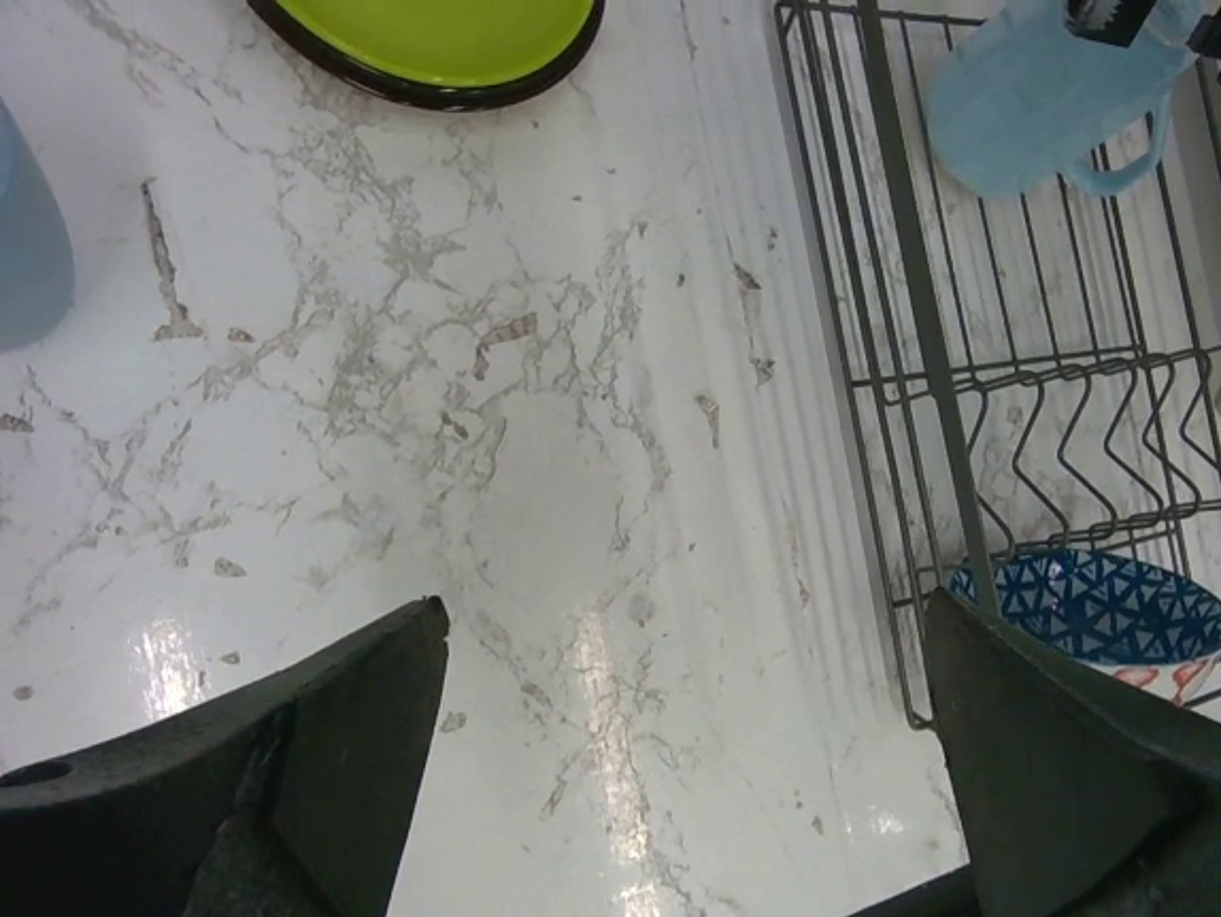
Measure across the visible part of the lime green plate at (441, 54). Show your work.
True size ≈ 11.1 cm
Opposite edges: (303, 54), (583, 54)
Size in pixels = 583 - 303 = 280 px
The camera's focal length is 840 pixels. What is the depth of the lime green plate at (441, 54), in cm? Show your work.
Depth = focal length · true size / size in pixels = 840 · 11.1 / 280 = 33.3 cm
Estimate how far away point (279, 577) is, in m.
0.320
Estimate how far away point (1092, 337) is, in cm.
50.0
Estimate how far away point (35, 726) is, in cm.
28.6
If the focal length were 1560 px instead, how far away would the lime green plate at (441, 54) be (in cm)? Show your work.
Depth = focal length · true size / size in pixels = 1560 · 11.1 / 280 = 61.8 cm
